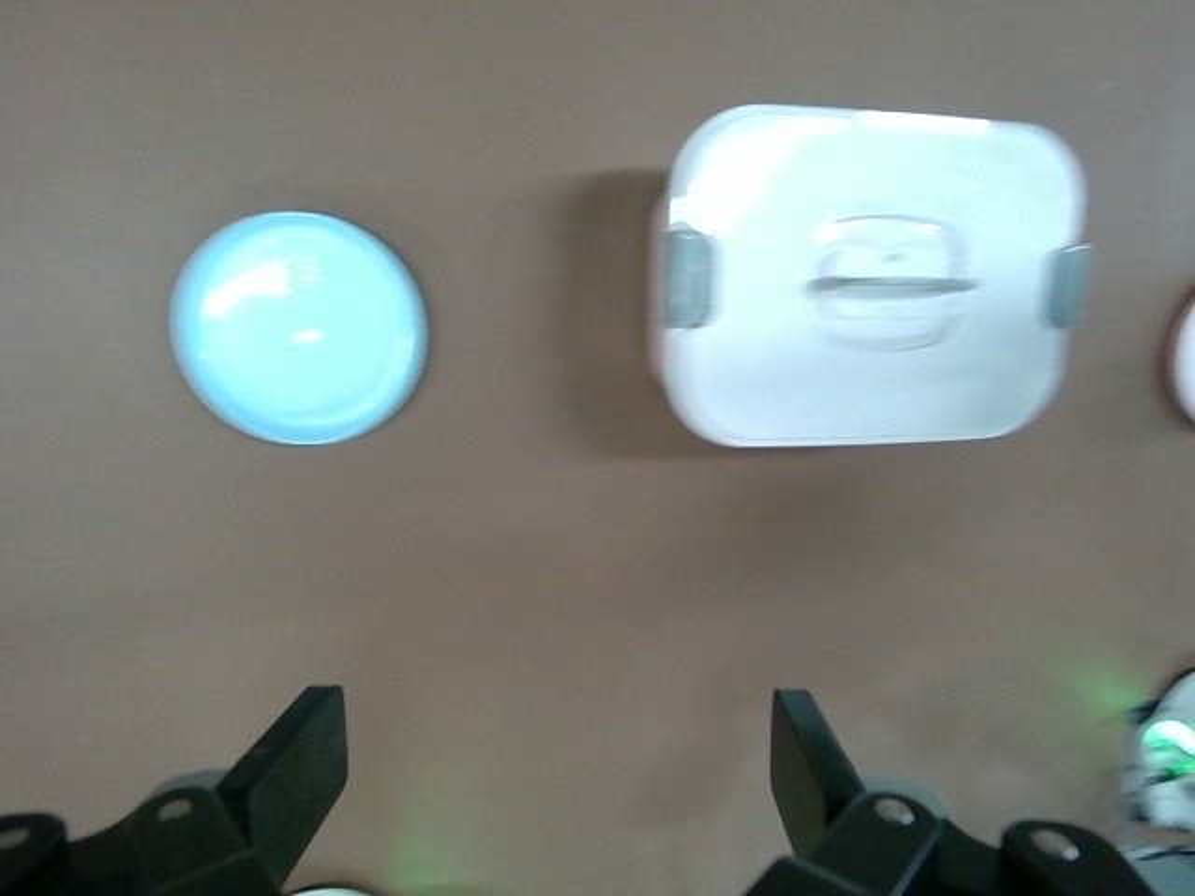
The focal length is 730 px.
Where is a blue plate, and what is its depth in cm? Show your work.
Pixel: (295, 316)
Opposite edges: (172, 328), (426, 328)
Size in the image = 426 - 172 = 254 px
True size ≈ 19.5 cm
Distance from the camera = focal length * true size / size in the image = 730 * 19.5 / 254 = 56.0 cm
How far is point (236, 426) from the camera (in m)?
0.60
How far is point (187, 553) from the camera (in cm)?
61.1
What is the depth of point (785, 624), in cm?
74.5
